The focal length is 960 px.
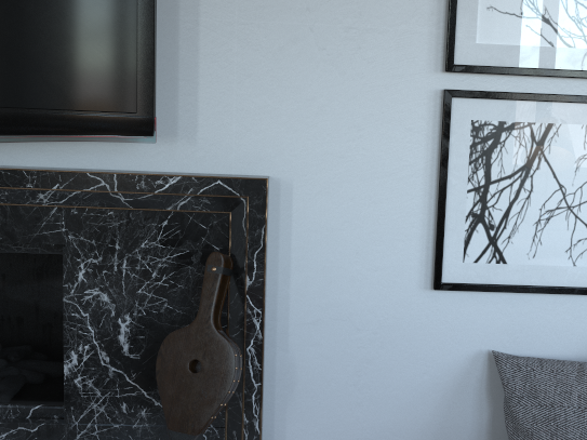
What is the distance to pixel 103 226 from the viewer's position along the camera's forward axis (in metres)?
2.48

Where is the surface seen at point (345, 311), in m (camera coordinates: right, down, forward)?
(0.14, 0.24, 2.52)

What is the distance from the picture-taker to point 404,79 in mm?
2426

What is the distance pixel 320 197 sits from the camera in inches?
97.6

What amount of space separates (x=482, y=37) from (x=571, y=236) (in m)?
0.57

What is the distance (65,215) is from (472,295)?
42.0 inches

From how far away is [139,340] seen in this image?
2.52 meters

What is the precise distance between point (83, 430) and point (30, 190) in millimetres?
644

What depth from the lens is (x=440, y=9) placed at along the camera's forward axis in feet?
7.86

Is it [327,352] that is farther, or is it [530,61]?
[327,352]

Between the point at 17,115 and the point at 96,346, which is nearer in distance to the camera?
the point at 17,115

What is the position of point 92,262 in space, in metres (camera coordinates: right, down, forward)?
(-0.51, 0.11, 2.50)

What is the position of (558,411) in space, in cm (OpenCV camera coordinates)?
(66, 48, 235)

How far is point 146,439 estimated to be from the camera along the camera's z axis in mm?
2560

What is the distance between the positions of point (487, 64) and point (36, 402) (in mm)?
1474

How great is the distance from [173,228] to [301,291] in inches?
14.4

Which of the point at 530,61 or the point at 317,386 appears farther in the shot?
the point at 317,386

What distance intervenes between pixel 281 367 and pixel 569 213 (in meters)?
0.86

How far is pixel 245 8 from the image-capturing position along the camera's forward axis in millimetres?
2419

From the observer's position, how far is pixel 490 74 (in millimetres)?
2403

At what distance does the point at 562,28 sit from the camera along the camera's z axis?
2372 mm
